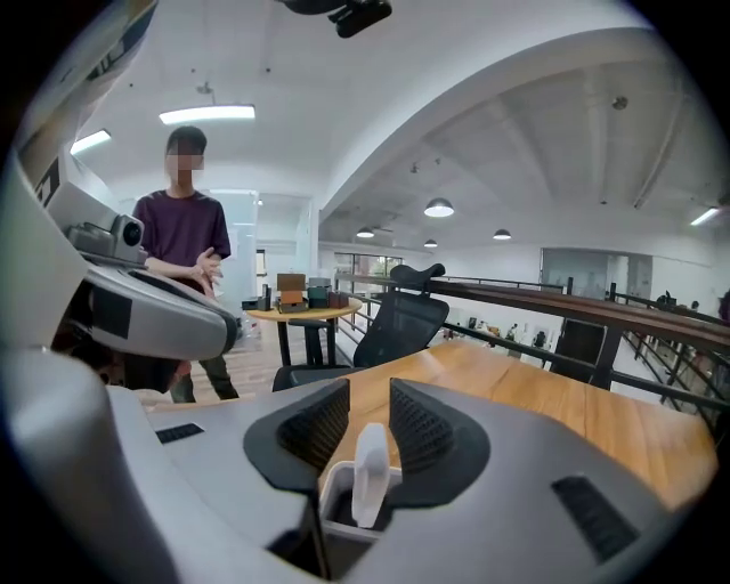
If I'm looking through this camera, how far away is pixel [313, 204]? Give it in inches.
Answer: I'd say 107 inches.
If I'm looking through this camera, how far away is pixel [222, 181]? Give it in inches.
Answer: I'd say 80 inches.
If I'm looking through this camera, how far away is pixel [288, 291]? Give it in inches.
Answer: I'd say 43 inches.
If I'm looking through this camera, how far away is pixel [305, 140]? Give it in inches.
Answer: I'd say 92 inches.
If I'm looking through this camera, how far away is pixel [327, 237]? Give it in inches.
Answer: I'd say 207 inches.
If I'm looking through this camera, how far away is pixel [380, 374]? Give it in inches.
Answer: I'd say 18 inches.
